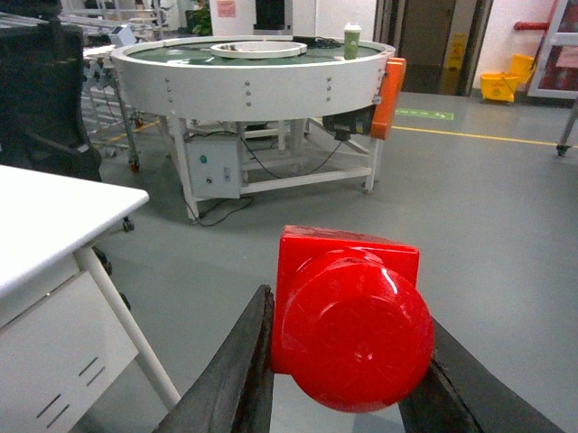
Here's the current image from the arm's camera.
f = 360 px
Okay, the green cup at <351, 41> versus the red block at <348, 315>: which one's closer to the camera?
the red block
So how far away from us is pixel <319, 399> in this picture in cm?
7cm
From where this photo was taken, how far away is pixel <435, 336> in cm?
8cm
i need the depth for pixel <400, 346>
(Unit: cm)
6cm
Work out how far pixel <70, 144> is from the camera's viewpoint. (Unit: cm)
156cm
